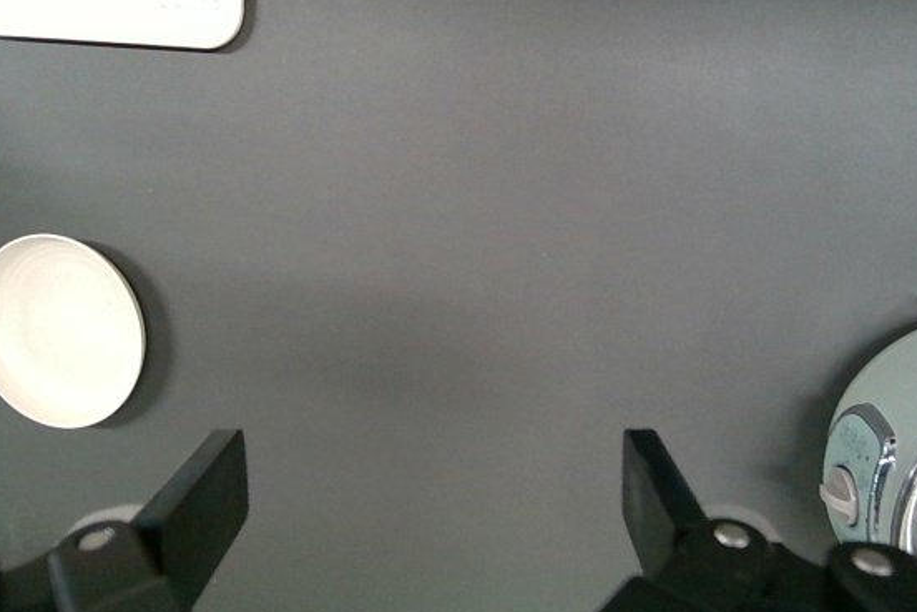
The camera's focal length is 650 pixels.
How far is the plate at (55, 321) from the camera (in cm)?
68.4
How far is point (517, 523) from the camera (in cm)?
60.0
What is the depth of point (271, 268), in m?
0.615
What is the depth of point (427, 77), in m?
0.564
